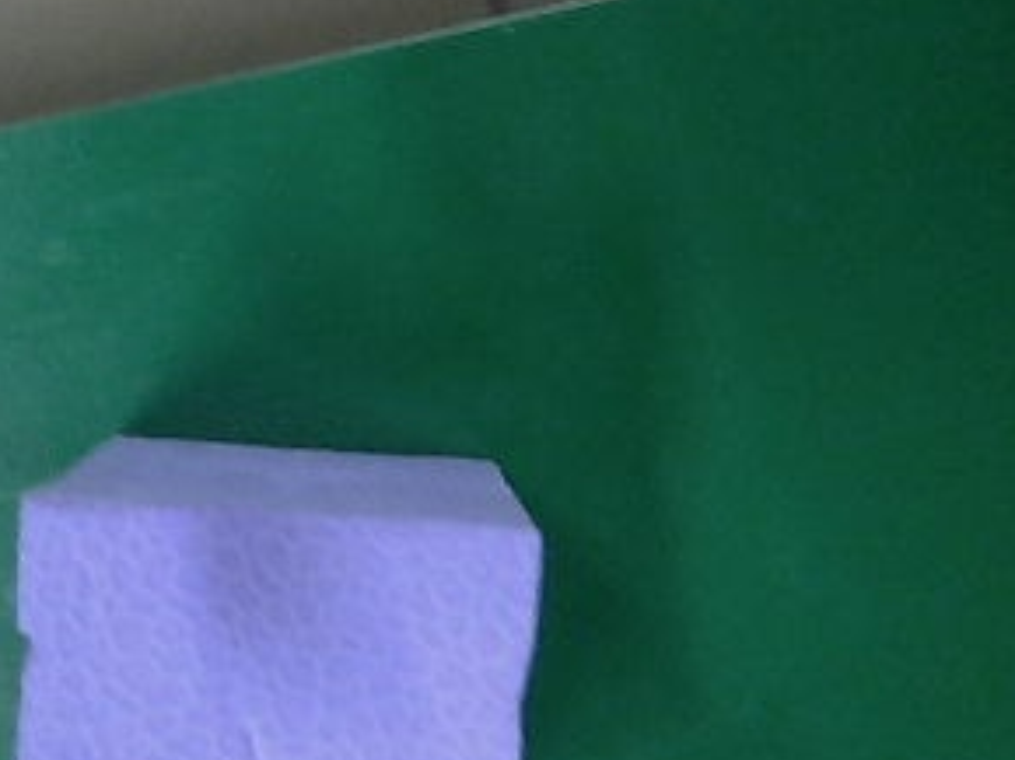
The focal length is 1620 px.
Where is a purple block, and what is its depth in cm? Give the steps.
Location: (281, 639)
Edge pixels: (24, 725), (520, 754)
Size in pixels = sqrt((520 - 24)^2 + (754 - 725)^2) = 497 px
True size: about 5.8 cm
Depth = focal length * true size / size in pixels = 1620 * 5.8 / 497 = 18.9 cm
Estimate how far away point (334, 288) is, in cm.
24.0
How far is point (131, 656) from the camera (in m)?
0.19
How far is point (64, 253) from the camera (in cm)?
24.1
